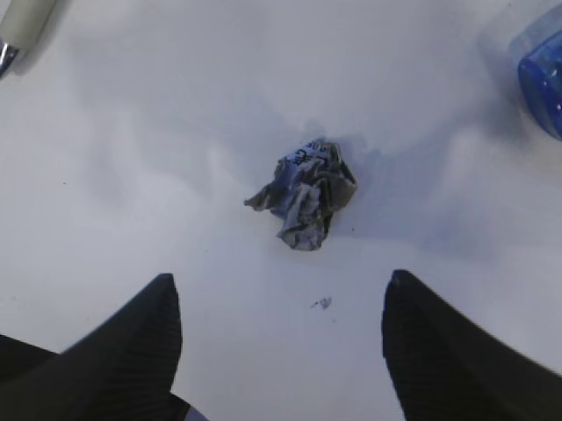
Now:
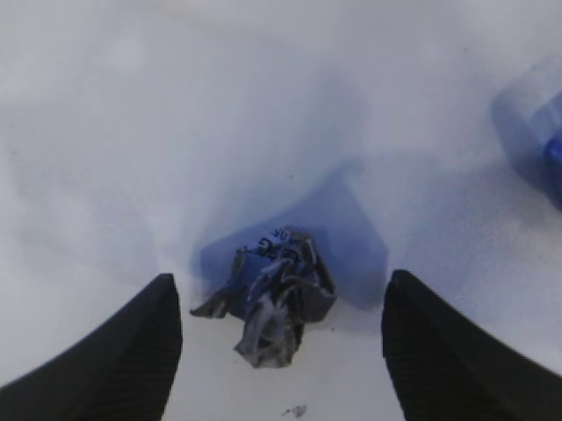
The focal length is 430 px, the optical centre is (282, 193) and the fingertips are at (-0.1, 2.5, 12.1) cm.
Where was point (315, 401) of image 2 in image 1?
[338, 296]
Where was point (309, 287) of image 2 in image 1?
[336, 178]
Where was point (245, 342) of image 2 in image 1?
[285, 227]
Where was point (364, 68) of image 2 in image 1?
out of view
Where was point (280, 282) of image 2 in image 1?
[313, 176]
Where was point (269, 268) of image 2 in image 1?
[305, 165]
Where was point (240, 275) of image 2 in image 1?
[281, 178]
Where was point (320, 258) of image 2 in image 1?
[344, 162]
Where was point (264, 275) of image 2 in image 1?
[301, 170]
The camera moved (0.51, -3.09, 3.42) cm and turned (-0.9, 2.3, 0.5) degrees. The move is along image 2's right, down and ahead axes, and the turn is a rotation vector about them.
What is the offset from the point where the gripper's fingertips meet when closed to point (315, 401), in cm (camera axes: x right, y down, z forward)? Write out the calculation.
Same point in image 1: (338, 296)
Lens distortion: small
With the camera's turn undone = (338, 296) rotated by (0.9, -2.3, -0.5) degrees = (321, 288)
Shift in y = 288 - 401 = -113 px
Pixels from centre = 288 - 193 = 95 px
Depth = (focal length * move down - pixels from centre * move ahead) / shift = (430 * (-3.09) - 95 * 3.42) / (-113) = (-1328.7 - 324.9) / (-113) = -1653.6 / (-113) = 14.6 cm
Right of the camera = (x - centre x) * depth / focal length = (315 - 282) * 14.6 / 430 = 1.1 cm
Down from the camera = (y - centre y) * depth / focal length = (401 - 193) * 14.6 / 430 = 7.1 cm
From the fingertips = (right, down, depth) - fingertips = (1.1, 7.1, 14.6) - (-0.1, 2.5, 12.1) = (1.2, 4.6, 2.5) cm
Would closing now pinch that exact spot? no
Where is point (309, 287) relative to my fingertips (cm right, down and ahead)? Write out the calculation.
Same point in image 1: (336, 178)
Lens distortion: small
With the camera's turn undone = (336, 178) rotated by (0.9, -2.3, -0.5) degrees = (318, 171)
Shift in y = 171 - 287 = -116 px
Pixels from centre = 171 - 193 = -22 px
Depth = (focal length * move down - pixels from centre * move ahead) / shift = (430 * (-3.09) - (-22) * 3.42) / (-116) = (-1328.7 - (-75.24)) / (-116) = -1253.46 / (-116) = 10.8 cm
Right of the camera = (x - centre x) * depth / focal length = (309 - 282) * 10.8 / 430 = 0.7 cm
Down from the camera = (y - centre y) * depth / focal length = (287 - 193) * 10.8 / 430 = 2.4 cm
From the fingertips = (right, down, depth) - fingertips = (0.7, 2.4, 10.8) - (-0.1, 2.5, 12.1) = (0.8, -0.1, -1.3) cm
Would closing now pinch that exact spot? yes
